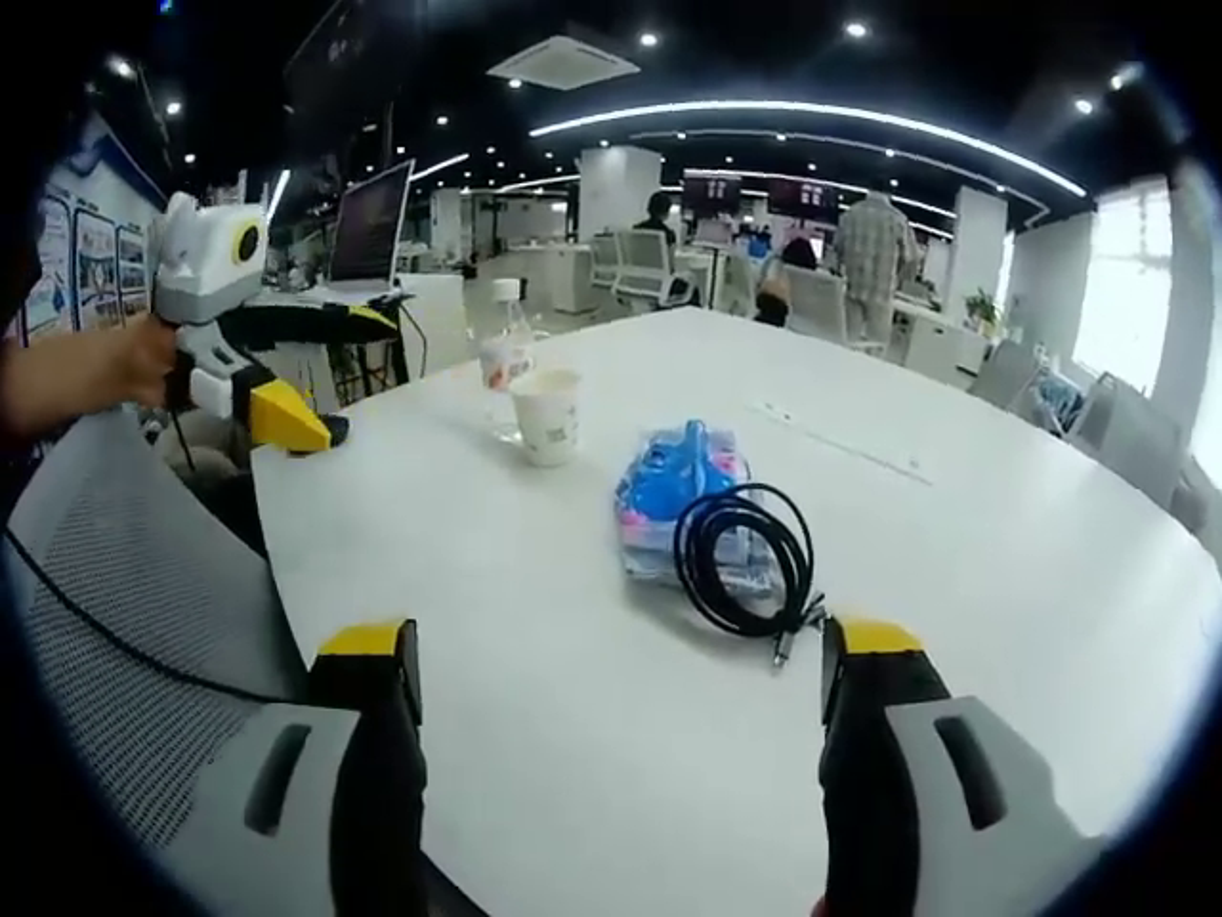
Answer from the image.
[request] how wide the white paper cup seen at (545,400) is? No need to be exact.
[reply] 6 cm.
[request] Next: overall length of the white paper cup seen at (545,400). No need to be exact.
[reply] 10 cm.
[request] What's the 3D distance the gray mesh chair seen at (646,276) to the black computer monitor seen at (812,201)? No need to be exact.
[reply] 151 cm.
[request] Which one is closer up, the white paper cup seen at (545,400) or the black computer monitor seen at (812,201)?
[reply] The white paper cup.
